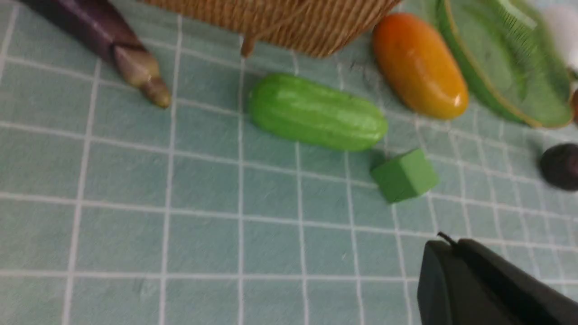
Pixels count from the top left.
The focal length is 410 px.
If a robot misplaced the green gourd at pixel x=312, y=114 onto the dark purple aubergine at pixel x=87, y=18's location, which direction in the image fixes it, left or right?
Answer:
right
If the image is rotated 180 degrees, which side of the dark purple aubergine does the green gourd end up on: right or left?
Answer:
left
